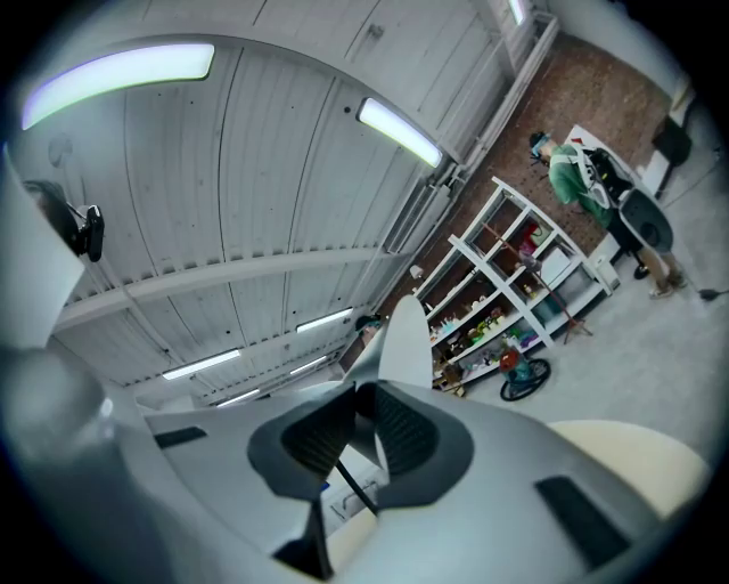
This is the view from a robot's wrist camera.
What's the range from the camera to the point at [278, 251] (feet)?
~6.0 feet

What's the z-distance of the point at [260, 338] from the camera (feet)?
~9.4 feet

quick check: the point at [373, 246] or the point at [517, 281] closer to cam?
the point at [517, 281]

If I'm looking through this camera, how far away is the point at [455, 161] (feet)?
~6.6 feet

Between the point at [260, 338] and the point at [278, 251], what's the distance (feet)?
~6.4 feet

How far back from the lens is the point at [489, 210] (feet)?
~6.2 feet

